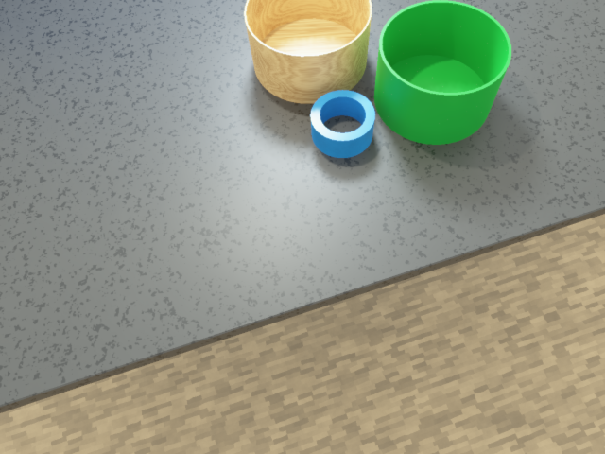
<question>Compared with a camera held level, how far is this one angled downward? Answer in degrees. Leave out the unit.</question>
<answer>62</answer>
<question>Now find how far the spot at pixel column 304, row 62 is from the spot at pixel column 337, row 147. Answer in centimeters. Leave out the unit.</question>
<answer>15</answer>
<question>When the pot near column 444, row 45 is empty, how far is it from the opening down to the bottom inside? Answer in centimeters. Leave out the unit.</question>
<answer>12</answer>
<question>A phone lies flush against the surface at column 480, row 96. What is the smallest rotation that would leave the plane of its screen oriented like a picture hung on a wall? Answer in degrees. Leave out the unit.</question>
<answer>0</answer>
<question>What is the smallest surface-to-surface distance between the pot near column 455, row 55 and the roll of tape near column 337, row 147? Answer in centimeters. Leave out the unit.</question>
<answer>2</answer>
